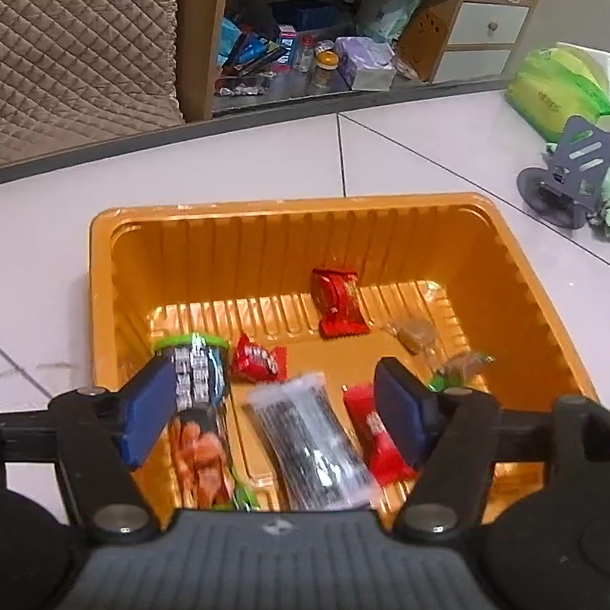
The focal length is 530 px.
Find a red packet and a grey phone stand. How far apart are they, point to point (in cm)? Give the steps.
Red packet: pixel (338, 302), depth ~ 34.1 cm
Grey phone stand: pixel (570, 177), depth ~ 44.4 cm
Gap in the image plane ~ 25.9 cm
Depth gap = 44.4 - 34.1 = 10.3 cm
Straight-line distance = sqrt(gap in the image plane**2 + depth gap**2) = sqrt(25.9**2 + 10.3**2) = 27.9 cm
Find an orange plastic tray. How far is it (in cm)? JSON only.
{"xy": [467, 244], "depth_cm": 36.7}
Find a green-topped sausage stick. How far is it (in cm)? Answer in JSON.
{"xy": [196, 414], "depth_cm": 26.8}
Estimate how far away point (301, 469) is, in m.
0.260
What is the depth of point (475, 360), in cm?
31.9
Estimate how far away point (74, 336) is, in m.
0.313
